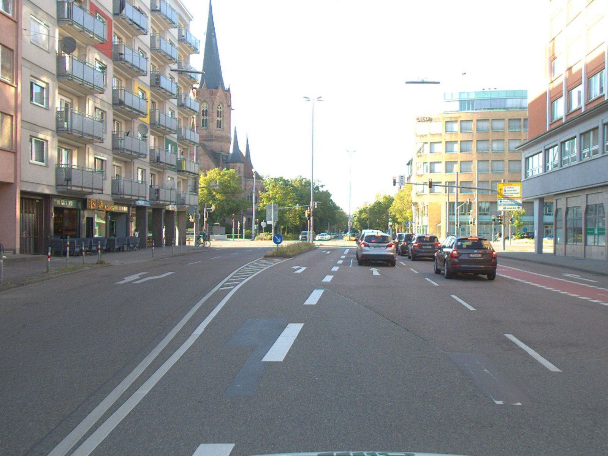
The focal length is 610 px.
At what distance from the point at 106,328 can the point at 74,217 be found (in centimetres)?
3158

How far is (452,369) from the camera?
266 inches

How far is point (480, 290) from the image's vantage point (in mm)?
16360

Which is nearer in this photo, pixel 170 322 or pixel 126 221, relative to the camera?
pixel 170 322

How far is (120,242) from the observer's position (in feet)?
133

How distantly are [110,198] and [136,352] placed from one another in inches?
1356

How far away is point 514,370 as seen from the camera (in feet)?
22.1

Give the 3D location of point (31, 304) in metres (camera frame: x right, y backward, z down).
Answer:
(-5.85, -13.52, 1.58)

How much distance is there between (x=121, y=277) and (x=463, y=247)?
11.6 meters

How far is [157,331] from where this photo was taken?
9.50m

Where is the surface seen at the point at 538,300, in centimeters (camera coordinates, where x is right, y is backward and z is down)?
(547, -1410, 160)

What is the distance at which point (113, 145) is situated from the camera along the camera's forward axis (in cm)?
4079

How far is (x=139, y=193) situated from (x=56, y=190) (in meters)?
10.1

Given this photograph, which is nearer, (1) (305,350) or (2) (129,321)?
(1) (305,350)

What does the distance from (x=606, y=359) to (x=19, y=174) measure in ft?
91.5

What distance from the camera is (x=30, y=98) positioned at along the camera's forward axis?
32162 millimetres

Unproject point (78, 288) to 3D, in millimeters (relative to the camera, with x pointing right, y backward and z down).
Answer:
(-6191, -17239, 1587)

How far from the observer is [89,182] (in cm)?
3515

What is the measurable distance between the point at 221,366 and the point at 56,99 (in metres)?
29.8

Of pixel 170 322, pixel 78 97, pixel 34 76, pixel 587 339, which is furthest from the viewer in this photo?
pixel 78 97

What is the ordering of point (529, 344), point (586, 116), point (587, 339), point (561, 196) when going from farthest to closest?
point (561, 196) → point (586, 116) → point (587, 339) → point (529, 344)

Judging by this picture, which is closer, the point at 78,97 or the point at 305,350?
the point at 305,350

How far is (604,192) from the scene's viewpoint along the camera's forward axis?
33.2 meters
